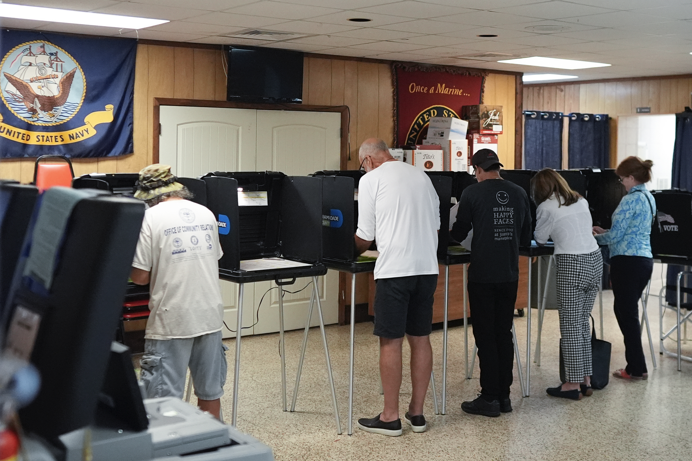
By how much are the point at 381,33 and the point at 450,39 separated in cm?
62

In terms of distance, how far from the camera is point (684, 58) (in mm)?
6906

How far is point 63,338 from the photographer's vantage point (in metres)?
0.78

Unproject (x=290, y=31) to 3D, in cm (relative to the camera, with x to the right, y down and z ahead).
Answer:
(-40, -142, 511)

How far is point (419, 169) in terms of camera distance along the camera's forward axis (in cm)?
371

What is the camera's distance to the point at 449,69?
726 cm

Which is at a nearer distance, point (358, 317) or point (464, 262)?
point (464, 262)

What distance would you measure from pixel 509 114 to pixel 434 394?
4.46 metres

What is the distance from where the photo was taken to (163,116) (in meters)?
5.64

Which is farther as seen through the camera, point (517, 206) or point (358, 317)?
point (358, 317)

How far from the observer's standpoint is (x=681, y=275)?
6582 mm

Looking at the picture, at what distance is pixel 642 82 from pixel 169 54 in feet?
19.7

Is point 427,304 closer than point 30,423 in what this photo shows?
No

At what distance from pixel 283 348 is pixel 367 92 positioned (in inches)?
134

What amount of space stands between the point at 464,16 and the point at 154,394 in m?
3.01

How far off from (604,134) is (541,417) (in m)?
6.00

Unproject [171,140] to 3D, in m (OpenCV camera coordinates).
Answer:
(-1.39, -0.72, 5.71)

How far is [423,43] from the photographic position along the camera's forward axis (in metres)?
5.76

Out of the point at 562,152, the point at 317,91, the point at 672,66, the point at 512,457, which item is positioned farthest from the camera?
the point at 562,152

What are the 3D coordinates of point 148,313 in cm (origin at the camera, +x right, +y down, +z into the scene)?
(-128, 54, 465)

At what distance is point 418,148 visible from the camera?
267 inches

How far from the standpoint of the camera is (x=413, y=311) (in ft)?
12.5

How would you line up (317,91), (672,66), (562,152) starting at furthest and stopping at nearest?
(562,152) > (672,66) > (317,91)
